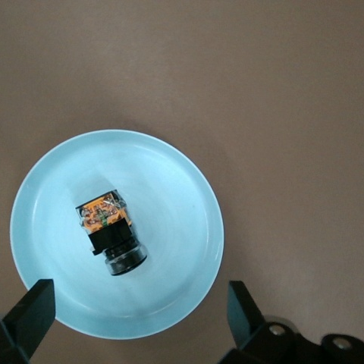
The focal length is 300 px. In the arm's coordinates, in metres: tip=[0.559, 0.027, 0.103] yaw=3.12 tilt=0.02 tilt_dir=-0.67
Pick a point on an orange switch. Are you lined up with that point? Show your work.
Orange switch: pixel (110, 231)
Where the gripper would land: (150, 243)
Gap right in the image ≈ -0.031 m
Gap up in the image ≈ 0.019 m
Image right, in the arm's axes = (cos(yaw), sin(yaw)) = (cos(3.12), sin(3.12)) = (-1.000, 0.022)
Image up, in the arm's axes = (-sin(yaw), cos(yaw)) = (-0.022, -1.000)
Move = gap right × image right + gap up × image up = -0.031 × (-1.000, 0.022) + 0.019 × (-0.022, -1.000) = (0.031, -0.020) m
Target = tip + move = (0.559, 0.027) + (0.031, -0.020) = (0.590, 0.007) m
Distance to move = √(0.031² + (-0.020)²) = 0.037 m
Lined up (within 0.02 m)? 0.037 ≥ 0.02, so no
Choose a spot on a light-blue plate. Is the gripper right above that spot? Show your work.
Light-blue plate: pixel (172, 189)
Where the gripper would land: (150, 243)
Gap right in the image ≈ 0.021 m
Gap up in the image ≈ 0.050 m
Image right, in the arm's axes = (cos(yaw), sin(yaw)) = (cos(3.12), sin(3.12)) = (-1.000, 0.022)
Image up, in the arm's axes = (-sin(yaw), cos(yaw)) = (-0.022, -1.000)
Move = gap right × image right + gap up × image up = 0.021 × (-1.000, 0.022) + 0.050 × (-0.022, -1.000) = (-0.022, -0.050) m
Target = tip + move = (0.559, 0.027) + (-0.022, -0.050) = (0.537, -0.023) m
Distance to move = √((-0.022)² + (-0.050)²) = 0.055 m
Lined up (within 0.02 m)? 0.055 ≥ 0.02, so no
